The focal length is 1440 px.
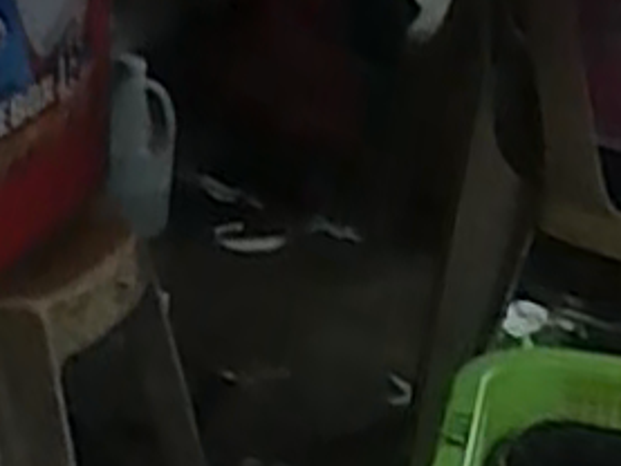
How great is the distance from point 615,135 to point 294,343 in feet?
1.66

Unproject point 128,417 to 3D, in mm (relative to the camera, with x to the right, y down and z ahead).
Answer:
(-174, 178, 1373)

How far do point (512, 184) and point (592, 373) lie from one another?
2.319ft

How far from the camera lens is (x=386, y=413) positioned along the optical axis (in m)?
1.50

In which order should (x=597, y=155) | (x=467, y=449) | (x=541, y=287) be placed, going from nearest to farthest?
1. (x=467, y=449)
2. (x=597, y=155)
3. (x=541, y=287)

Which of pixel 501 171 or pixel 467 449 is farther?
pixel 501 171

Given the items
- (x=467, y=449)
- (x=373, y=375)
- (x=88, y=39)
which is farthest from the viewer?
(x=373, y=375)

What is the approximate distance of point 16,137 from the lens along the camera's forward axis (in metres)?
0.98

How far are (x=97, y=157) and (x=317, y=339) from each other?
57.0cm

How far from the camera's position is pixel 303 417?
4.874 ft

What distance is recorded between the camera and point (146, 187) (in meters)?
1.76

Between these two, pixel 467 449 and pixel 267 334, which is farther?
pixel 267 334

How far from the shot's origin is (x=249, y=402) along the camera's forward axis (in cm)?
152.3

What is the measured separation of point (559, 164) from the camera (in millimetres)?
1213

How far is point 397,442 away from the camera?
141.3 cm

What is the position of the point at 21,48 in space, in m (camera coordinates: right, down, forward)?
(-0.198, -0.127, 0.977)

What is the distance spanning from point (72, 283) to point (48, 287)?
2.1 centimetres

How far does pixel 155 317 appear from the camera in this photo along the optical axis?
1190 mm

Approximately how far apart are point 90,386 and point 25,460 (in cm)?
37.5

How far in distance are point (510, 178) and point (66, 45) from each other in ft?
1.46

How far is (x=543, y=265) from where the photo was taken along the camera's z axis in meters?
1.35

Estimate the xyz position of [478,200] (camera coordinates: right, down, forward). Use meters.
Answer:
(0.157, -0.030, 1.354)

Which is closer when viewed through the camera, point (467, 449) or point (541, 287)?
point (467, 449)
